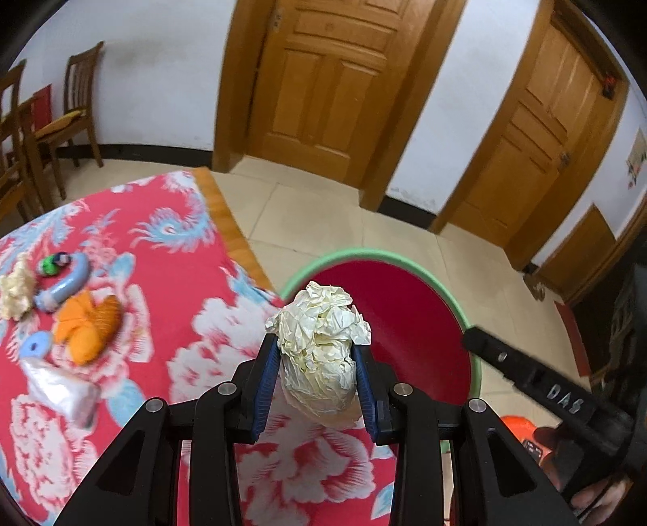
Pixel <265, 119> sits 4 ft from the camera.
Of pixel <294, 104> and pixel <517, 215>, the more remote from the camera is pixel <517, 215>.
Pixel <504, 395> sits 3 ft from the camera.
